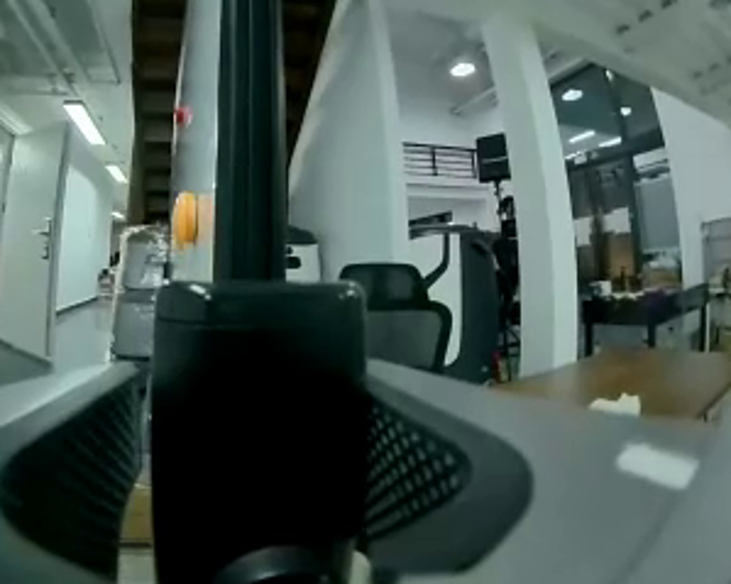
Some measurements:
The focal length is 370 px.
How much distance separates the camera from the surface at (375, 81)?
about 1.83 metres

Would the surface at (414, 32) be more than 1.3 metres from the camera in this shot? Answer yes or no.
yes

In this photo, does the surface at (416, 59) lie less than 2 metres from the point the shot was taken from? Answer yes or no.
no

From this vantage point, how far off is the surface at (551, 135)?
about 2.12 metres

